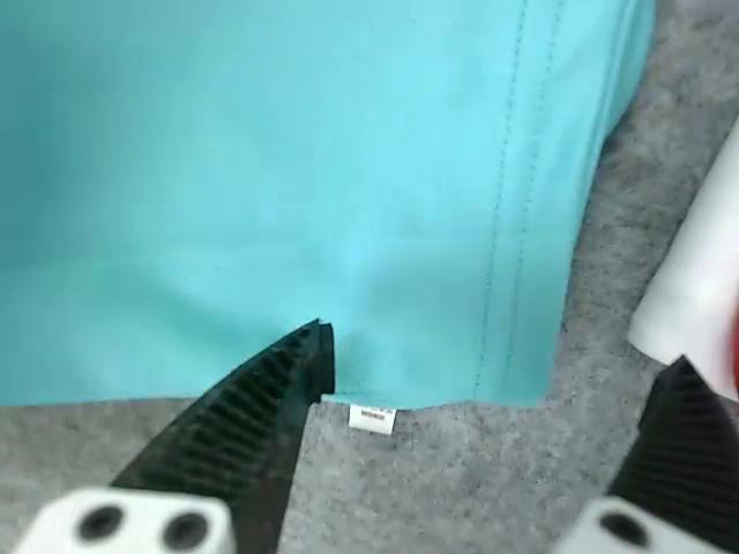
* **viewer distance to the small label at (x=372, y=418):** 16.7 cm
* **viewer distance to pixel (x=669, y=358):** 13.0 cm
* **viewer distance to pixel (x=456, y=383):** 16.3 cm
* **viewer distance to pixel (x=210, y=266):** 14.9 cm
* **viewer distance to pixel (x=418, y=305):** 15.5 cm
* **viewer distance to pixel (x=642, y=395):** 16.4 cm
